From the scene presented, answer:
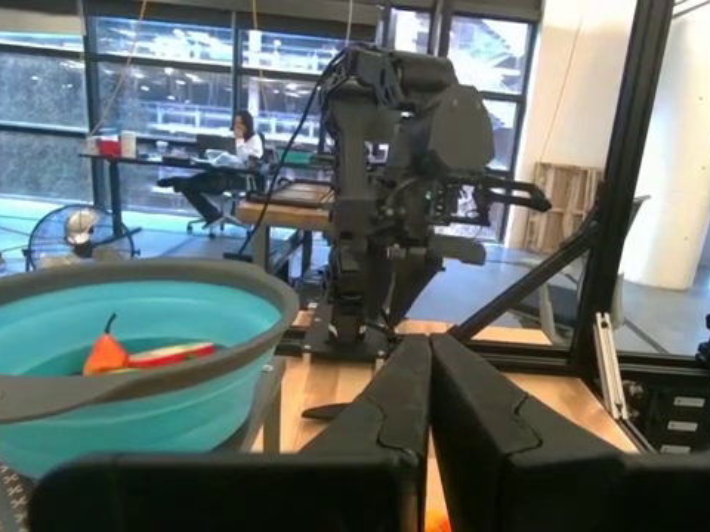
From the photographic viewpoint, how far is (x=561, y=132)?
3714mm

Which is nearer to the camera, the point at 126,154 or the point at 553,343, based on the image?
the point at 553,343

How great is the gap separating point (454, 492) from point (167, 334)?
13.39 inches

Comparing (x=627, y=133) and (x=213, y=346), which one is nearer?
(x=213, y=346)

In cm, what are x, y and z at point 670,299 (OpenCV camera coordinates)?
(247.6, 26.0, 355.0)

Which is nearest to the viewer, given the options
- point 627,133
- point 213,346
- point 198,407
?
point 198,407

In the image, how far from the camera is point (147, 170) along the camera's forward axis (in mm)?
3810

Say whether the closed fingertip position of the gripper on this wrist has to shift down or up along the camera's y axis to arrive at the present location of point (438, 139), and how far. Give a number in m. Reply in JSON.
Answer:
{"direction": "up", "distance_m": 0.130}

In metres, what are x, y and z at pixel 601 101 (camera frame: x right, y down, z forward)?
(1.941, -1.300, 3.624)

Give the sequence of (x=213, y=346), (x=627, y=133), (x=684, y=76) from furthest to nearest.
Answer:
(x=684, y=76) > (x=627, y=133) > (x=213, y=346)

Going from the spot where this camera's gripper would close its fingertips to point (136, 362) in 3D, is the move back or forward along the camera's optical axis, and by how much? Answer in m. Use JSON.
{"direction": "forward", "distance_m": 0.223}

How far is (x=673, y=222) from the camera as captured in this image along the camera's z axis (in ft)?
11.685

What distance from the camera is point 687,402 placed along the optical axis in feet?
2.256

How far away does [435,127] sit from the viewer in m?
0.411

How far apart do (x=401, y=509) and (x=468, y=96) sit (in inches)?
16.85

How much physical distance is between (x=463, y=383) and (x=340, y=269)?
0.583 metres

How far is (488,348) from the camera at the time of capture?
748 millimetres

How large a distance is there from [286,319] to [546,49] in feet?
13.221

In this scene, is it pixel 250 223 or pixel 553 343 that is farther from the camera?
pixel 250 223

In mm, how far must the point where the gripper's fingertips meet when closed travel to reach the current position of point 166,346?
316

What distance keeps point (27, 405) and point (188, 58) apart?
14.636 feet

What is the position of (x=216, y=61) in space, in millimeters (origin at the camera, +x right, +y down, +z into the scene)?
(-1141, -1706, 4078)

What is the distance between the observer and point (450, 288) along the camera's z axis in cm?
336.8

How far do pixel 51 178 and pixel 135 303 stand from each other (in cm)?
488.9

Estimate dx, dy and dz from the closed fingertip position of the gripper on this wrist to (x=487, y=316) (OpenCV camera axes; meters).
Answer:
(0.181, 0.057, 0.598)

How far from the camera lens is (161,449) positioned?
257 millimetres

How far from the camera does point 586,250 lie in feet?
2.185
